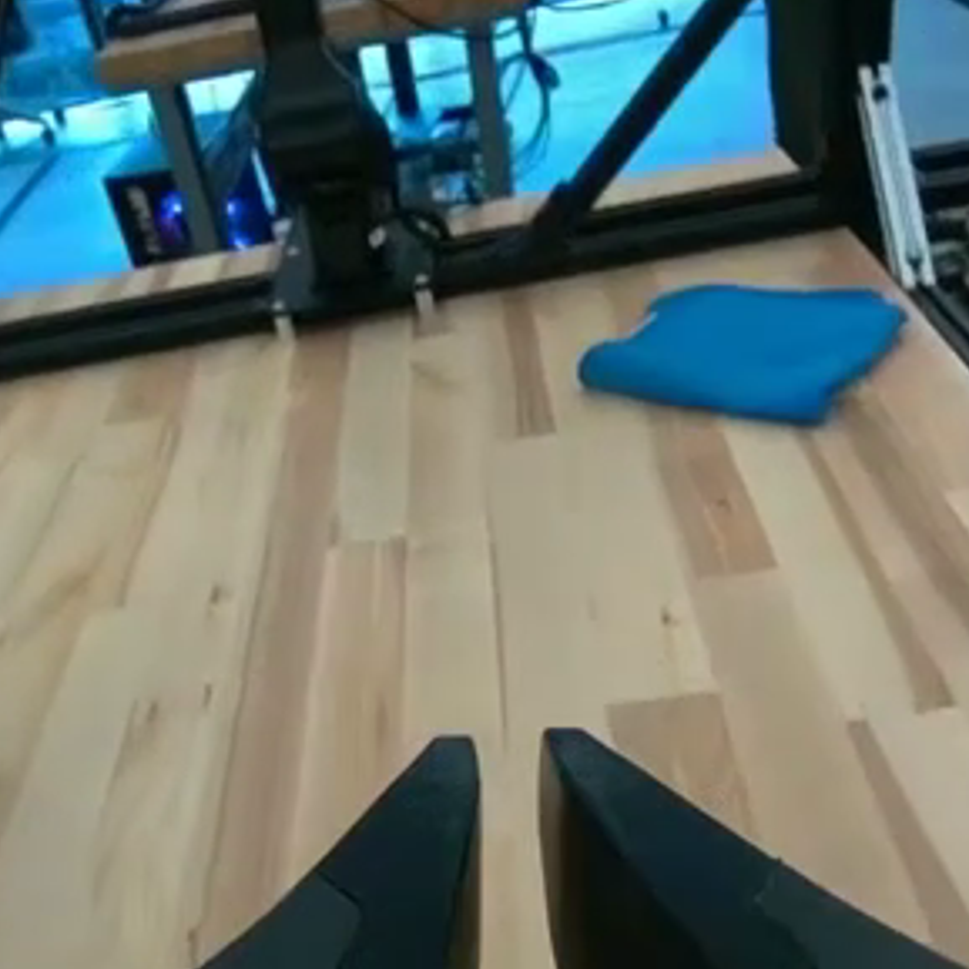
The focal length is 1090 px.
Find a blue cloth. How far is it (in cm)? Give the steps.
Location: (749, 350)
Edges: (588, 350), (880, 358)
Span in pixels = sqrt((880 - 588)**2 + (358 - 350)**2) = 292 px
True span ~ 17.1 cm
Distance = focal length * true span / span in pixels = 1090 * 17.1 / 292 = 63.8 cm
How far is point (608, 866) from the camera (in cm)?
8.0
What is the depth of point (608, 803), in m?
0.087
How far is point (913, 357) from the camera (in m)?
0.643
